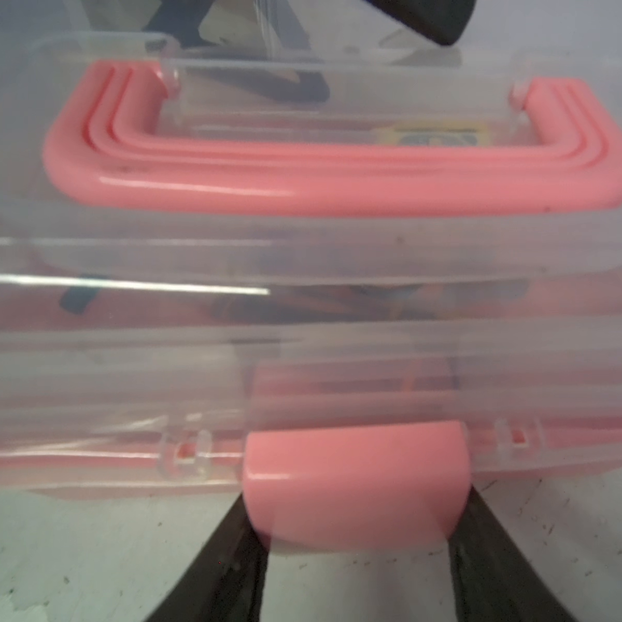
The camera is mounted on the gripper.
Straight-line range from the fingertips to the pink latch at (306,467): 1.5 in.
